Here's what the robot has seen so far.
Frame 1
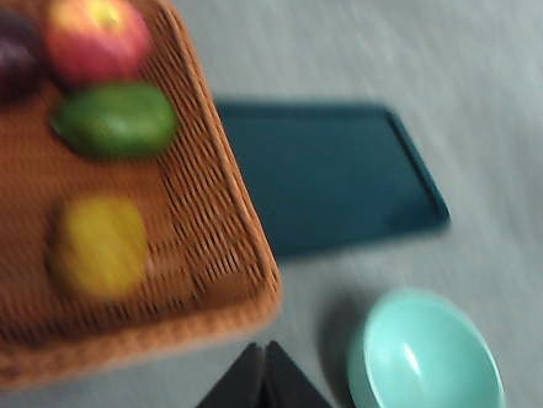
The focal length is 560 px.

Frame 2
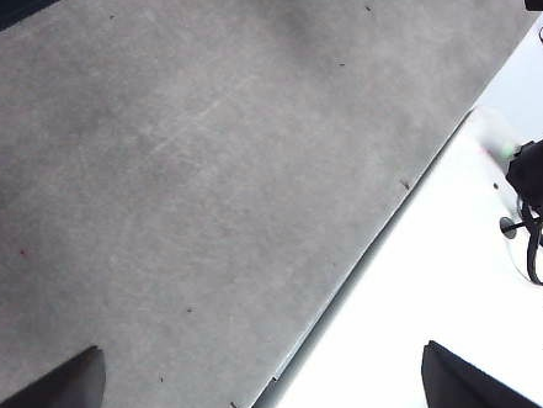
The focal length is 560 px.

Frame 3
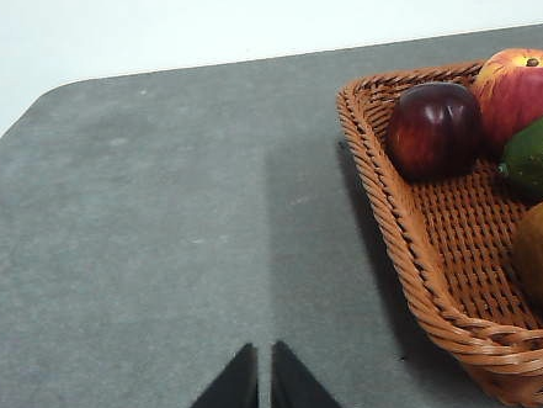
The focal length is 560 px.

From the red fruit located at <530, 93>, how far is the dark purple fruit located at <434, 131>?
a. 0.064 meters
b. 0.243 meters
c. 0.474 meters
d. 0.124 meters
a.
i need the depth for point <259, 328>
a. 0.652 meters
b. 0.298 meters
b.
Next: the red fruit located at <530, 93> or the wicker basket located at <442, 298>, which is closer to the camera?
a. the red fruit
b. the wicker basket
b.
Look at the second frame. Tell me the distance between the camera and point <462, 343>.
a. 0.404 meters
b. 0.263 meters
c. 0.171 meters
a.
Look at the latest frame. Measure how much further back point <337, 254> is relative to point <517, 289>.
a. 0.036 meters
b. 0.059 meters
b.
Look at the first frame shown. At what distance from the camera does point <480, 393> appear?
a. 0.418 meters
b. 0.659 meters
a.
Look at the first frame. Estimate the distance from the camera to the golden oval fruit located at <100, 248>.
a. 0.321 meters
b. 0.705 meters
a.
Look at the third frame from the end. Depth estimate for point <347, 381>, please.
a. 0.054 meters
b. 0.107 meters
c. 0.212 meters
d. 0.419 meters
d.
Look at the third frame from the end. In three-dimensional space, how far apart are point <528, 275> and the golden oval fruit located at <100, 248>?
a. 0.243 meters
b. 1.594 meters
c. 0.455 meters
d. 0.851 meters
c.
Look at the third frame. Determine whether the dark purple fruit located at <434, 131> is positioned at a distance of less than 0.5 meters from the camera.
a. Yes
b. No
a.
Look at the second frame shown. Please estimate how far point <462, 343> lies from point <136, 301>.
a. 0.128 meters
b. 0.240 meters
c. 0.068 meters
b.
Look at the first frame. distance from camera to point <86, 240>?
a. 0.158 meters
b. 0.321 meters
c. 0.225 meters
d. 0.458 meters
b.
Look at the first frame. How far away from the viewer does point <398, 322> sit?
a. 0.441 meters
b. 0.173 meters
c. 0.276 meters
a.
